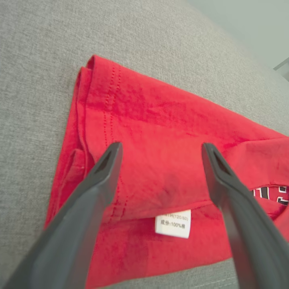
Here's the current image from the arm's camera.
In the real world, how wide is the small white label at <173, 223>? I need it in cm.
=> 1.4 cm.
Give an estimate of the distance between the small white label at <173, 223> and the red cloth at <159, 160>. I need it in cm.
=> 4.1 cm.
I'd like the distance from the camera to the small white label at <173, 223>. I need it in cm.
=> 12.2 cm.
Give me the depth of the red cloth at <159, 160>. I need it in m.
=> 0.131 m.
